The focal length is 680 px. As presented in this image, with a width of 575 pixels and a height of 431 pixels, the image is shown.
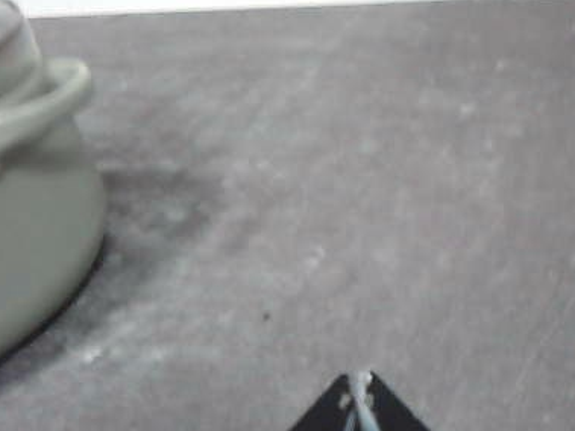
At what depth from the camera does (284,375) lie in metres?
0.31

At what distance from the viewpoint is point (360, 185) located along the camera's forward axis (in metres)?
0.44

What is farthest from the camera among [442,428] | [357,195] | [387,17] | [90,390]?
[387,17]

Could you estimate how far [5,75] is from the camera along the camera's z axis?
1.055ft

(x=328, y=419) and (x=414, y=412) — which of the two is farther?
(x=414, y=412)

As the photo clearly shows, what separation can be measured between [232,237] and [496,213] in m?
0.16

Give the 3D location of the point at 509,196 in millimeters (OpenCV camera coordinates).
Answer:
(132, -12, 399)

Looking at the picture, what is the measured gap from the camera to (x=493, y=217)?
0.38 meters

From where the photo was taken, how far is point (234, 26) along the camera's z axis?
778 millimetres

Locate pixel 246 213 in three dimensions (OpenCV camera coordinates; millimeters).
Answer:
(-26, -1, 437)

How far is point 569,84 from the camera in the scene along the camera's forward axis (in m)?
0.51

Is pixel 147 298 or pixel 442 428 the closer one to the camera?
pixel 442 428

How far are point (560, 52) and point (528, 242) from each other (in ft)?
0.90

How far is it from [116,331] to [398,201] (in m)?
0.18

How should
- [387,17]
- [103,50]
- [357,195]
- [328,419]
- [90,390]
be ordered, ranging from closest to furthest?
[328,419], [90,390], [357,195], [387,17], [103,50]

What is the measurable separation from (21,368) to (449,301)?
0.21 m

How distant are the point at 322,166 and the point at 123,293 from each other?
162mm

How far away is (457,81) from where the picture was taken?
1.813 feet

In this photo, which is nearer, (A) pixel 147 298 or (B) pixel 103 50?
(A) pixel 147 298

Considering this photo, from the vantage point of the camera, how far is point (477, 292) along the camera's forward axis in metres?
0.33

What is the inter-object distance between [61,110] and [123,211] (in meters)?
0.17

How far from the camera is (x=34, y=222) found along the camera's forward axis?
33.3 cm

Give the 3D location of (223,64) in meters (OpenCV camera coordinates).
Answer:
(-0.060, -0.144, 0.676)
